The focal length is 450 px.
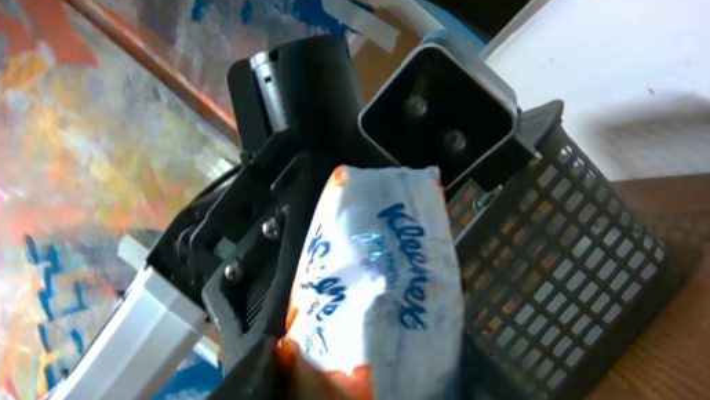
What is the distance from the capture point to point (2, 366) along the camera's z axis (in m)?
0.898

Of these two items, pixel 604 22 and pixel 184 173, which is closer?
pixel 604 22

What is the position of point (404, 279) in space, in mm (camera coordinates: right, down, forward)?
(8, 14, 76)

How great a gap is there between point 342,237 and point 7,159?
1091 mm

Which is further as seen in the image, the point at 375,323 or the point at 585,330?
the point at 585,330

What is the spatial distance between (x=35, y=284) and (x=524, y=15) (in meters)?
1.063

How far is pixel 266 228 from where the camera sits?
0.152 meters

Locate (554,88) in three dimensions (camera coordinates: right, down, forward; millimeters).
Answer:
(364, -202, 814)

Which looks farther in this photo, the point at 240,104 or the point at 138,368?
the point at 138,368

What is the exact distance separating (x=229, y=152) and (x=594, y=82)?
0.701 m

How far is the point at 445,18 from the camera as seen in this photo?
0.985 metres

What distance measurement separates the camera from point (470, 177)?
159mm

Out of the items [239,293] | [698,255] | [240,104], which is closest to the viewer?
[239,293]

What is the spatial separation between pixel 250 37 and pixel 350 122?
0.818 metres

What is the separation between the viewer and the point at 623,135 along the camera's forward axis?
0.769 m

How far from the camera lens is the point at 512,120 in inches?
5.81

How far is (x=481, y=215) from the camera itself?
0.524 meters

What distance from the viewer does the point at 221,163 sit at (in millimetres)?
956

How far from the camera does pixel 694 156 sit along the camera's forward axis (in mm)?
679

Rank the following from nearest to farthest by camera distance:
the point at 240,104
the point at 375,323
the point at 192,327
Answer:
the point at 375,323
the point at 240,104
the point at 192,327

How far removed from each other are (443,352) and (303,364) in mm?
26

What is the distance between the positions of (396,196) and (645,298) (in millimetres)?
608

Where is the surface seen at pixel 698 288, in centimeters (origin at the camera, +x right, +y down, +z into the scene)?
(42.0, 10.9, 54.2)
